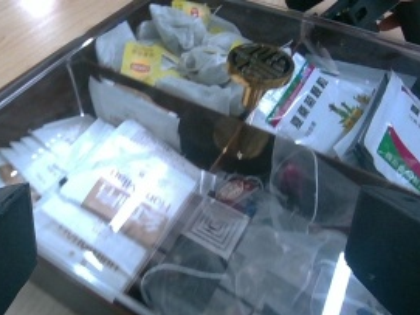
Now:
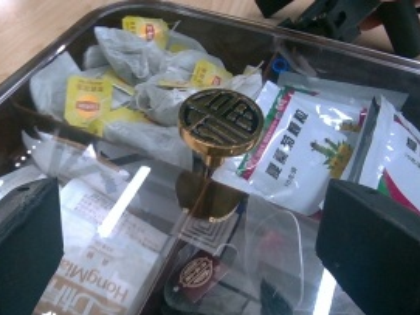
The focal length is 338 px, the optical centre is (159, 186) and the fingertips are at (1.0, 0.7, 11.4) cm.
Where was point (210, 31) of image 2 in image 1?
[246, 17]
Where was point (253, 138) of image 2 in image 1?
[285, 77]
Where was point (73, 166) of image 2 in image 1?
[130, 107]
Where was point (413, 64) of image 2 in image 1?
out of view
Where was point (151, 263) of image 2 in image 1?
[190, 187]
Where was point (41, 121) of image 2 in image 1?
[104, 72]
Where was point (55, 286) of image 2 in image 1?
[112, 193]
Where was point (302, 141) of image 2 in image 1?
[322, 103]
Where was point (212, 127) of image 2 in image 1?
[254, 66]
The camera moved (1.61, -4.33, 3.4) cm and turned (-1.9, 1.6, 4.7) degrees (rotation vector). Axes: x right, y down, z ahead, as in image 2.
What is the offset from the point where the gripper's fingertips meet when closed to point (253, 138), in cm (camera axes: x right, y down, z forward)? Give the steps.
Same point in image 1: (285, 77)
Lens distortion: small
Without the rotation = (285, 77) rotated by (1.9, -1.6, -4.7) degrees = (266, 56)
Parallax in y = 56 - 138 = -82 px
Pixels from centre = 56 - 186 = -130 px
Depth = (focal length × move down - pixels from centre × move ahead) / parallax = (338 × (-4.33) - (-130) × 3.4) / (-82) = (-1463.54 - (-442)) / (-82) = -1021.54 / (-82) = 12.5 cm
Right of the camera = (x - centre x) × depth / focal length = (253 - 159) × 12.5 / 338 = 3.5 cm
Down from the camera = (y - centre y) × depth / focal length = (138 - 186) × 12.5 / 338 = -1.8 cm
Offset = (right, down, depth) - fingertips = (3.5, -1.8, 12.5) - (1.0, 0.7, 11.4) = (2.5, -2.5, 1.1) cm
Would the fingertips close on that exact spot? no
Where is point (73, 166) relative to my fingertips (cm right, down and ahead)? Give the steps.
Same point in image 1: (130, 107)
Lens distortion: small
Without the rotation = (130, 107) rotated by (1.9, -1.6, -4.7) degrees = (113, 98)
Parallax in y = 98 - 166 = -68 px
Pixels from centre = 98 - 186 = -88 px
Depth = (focal length × move down - pixels from centre × move ahead) / parallax = (338 × (-4.33) - (-88) × 3.4) / (-68) = (-1463.54 - (-299.2)) / (-68) = -1164.34 / (-68) = 17.1 cm
Right of the camera = (x - centre x) × depth / focal length = (73 - 159) × 17.1 / 338 = -4.4 cm
Down from the camera = (y - centre y) × depth / focal length = (166 - 186) × 17.1 / 338 = -1.0 cm
Offset = (right, down, depth) - fingertips = (-4.4, -1.0, 17.1) - (1.0, 0.7, 11.4) = (-5.4, -1.7, 5.7) cm
Would the fingertips close on that exact spot? no
